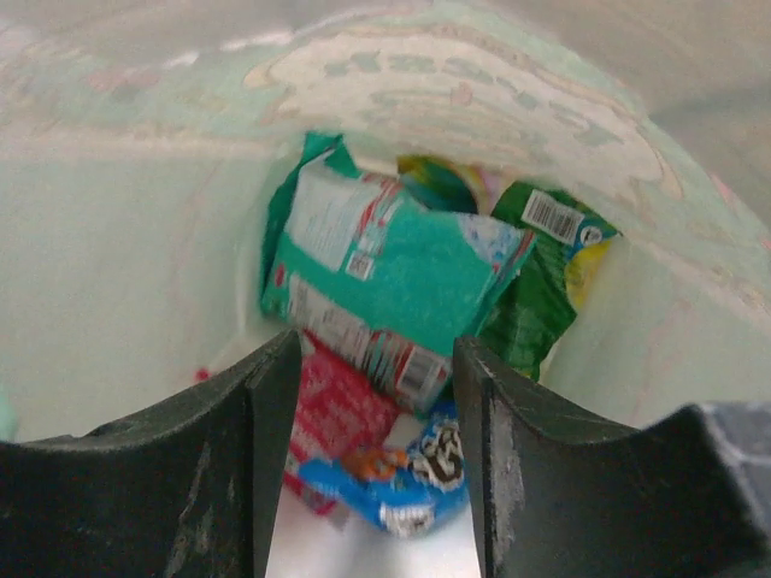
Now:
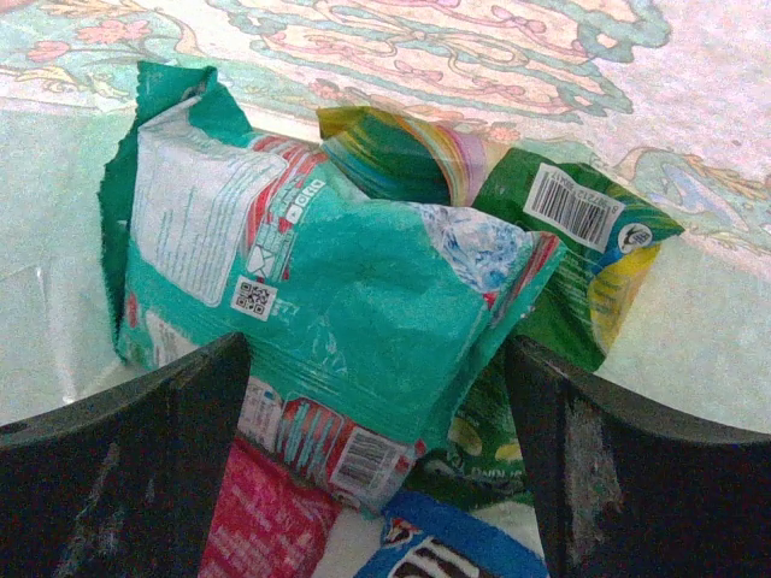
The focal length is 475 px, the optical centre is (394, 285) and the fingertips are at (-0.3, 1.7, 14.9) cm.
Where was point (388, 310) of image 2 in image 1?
[437, 274]
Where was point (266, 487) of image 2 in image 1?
[357, 385]
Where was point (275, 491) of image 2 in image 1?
[362, 389]
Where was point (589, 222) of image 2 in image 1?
[565, 227]
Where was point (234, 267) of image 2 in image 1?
[350, 248]
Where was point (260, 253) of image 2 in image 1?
[366, 239]
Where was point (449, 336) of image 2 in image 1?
[472, 291]
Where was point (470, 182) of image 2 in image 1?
[489, 201]
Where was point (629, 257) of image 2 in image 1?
[588, 248]
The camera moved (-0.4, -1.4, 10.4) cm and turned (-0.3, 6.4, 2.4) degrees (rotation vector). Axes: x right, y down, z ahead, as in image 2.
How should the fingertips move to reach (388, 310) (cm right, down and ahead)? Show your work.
Same point in image 1: (437, 274)
Lens distortion: small
With the camera's turn undone = (437, 274) rotated by (0.3, -6.4, -2.4) degrees = (383, 271)
Shift in y = 271 - 310 = -39 px
Pixels from centre = 271 - 285 = -14 px
Depth = (focal length × move down - pixels from centre × move ahead) / shift = (475 × (-1.4) - (-14) × 10.4) / (-39) = (-665 - (-145.6)) / (-39) = -519.4 / (-39) = 13.3 cm
Right of the camera = (x - centre x) × depth / focal length = (388 - 394) × 13.3 / 475 = -0.2 cm
Down from the camera = (y - centre y) × depth / focal length = (310 - 285) × 13.3 / 475 = 0.7 cm
From the fingertips = (right, down, depth) - fingertips = (-0.2, 0.7, 13.3) - (-0.3, 1.7, 14.9) = (0.1, -1.0, -1.6) cm
If I closed now, would that point be between the fingertips? no
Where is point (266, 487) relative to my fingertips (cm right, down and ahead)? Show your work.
Same point in image 1: (357, 385)
Lens distortion: small
With the camera's turn undone = (357, 385) rotated by (0.3, -6.4, -2.4) degrees = (307, 386)
Shift in y = 386 - 487 = -101 px
Pixels from centre = 386 - 285 = 101 px
Depth = (focal length × move down - pixels from centre × move ahead) / shift = (475 × (-1.4) - 101 × 10.4) / (-101) = (-665 - 1050.4) / (-101) = -1715.4 / (-101) = 17.0 cm
Right of the camera = (x - centre x) × depth / focal length = (266 - 394) × 17.0 / 475 = -4.6 cm
Down from the camera = (y - centre y) × depth / focal length = (487 - 285) × 17.0 / 475 = 7.2 cm
From the fingertips = (right, down, depth) - fingertips = (-4.6, 7.2, 17.0) - (-0.3, 1.7, 14.9) = (-4.3, 5.5, 2.1) cm
If I closed now, would that point be between the fingertips? no
